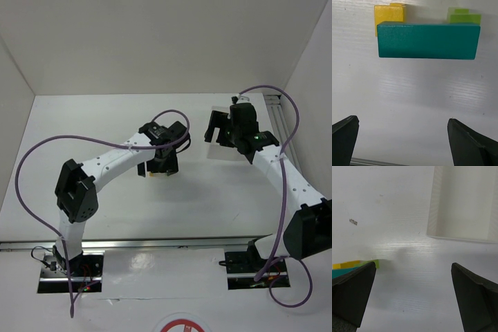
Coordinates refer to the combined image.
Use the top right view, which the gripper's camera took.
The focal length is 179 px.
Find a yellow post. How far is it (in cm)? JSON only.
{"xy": [387, 14], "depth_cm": 14.9}
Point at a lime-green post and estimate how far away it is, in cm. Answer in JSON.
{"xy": [463, 15], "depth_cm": 14.3}
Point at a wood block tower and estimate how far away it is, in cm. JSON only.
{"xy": [428, 36], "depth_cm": 13.0}
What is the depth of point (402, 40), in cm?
13.3
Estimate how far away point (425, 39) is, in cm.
13.1
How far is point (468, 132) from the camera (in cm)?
10.7
